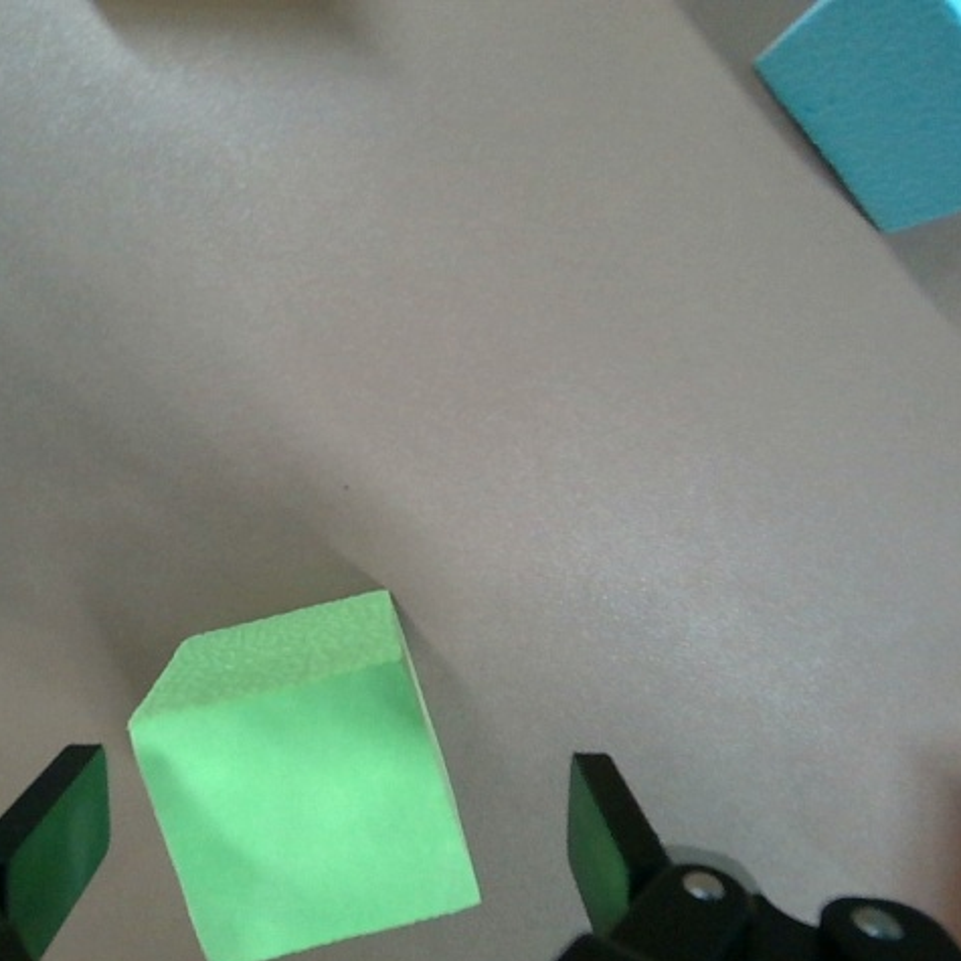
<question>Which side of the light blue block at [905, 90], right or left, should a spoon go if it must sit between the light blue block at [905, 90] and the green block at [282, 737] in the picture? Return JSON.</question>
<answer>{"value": "left"}</answer>
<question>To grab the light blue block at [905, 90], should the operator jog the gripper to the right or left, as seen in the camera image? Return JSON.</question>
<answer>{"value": "right"}</answer>
